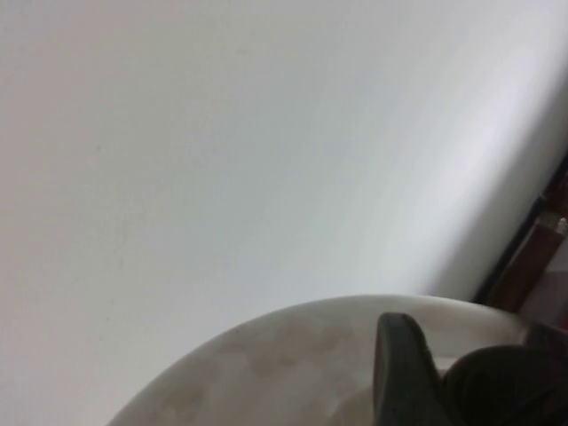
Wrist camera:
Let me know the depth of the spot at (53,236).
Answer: About 40.9 centimeters.
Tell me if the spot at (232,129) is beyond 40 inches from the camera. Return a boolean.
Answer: False
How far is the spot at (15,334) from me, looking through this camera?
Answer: About 43.7 centimeters.
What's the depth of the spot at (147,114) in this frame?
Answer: About 40.7 centimeters.
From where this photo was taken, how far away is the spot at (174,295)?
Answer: About 55.2 centimeters.
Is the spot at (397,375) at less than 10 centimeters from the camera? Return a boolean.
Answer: True
